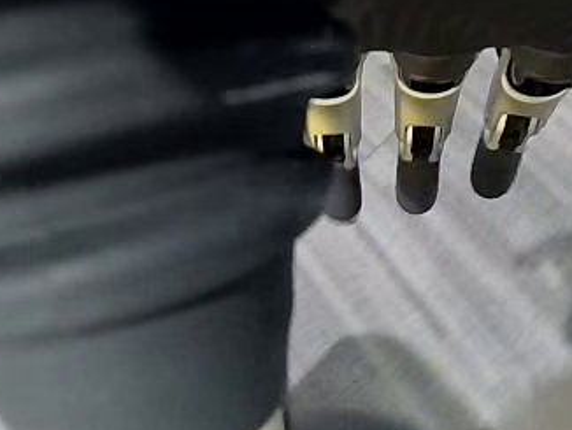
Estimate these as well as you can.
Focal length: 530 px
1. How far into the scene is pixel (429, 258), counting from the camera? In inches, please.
25.0in
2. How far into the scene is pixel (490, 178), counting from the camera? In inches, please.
6.7in
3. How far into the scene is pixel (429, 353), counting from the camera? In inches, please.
23.8in
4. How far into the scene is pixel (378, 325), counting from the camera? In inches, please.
25.9in
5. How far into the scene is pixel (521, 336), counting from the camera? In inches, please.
21.3in
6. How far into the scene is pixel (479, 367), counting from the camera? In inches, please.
22.2in
